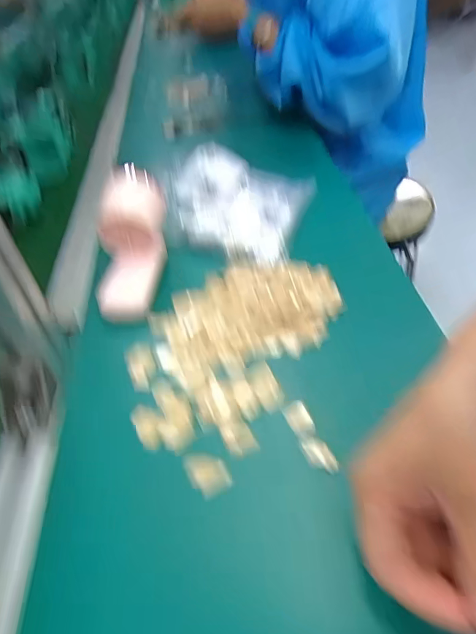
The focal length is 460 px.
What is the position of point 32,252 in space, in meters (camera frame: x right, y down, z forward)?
(-0.360, -0.113, 0.801)

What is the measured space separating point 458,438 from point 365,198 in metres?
0.712

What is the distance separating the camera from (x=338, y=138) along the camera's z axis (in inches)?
27.94

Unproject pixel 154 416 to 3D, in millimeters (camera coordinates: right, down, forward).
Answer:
(-59, 71, 326)

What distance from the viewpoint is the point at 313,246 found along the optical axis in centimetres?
94.8

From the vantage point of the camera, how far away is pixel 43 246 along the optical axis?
81.0 centimetres

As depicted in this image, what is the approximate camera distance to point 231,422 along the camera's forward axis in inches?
12.53

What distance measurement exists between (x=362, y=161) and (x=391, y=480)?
669 mm

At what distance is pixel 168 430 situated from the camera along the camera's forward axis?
32.0cm

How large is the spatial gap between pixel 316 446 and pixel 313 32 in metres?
0.562

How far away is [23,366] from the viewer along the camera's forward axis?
0.336 meters

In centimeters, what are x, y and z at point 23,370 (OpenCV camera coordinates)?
(-15.8, 3.9, 33.7)

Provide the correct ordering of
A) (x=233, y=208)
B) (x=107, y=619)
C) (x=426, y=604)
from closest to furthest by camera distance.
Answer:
(x=426, y=604) < (x=233, y=208) < (x=107, y=619)

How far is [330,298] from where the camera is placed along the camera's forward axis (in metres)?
0.398

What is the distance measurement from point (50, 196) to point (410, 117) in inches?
22.81

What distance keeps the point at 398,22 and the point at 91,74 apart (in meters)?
0.772

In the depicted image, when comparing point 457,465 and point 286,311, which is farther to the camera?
point 286,311

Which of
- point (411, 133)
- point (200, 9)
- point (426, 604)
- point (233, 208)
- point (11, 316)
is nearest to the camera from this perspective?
point (426, 604)

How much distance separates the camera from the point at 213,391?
338mm

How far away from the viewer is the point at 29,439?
1.101 ft

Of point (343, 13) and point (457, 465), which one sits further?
point (343, 13)

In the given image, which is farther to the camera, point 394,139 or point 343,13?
point 394,139

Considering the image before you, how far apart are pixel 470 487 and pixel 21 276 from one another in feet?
0.970
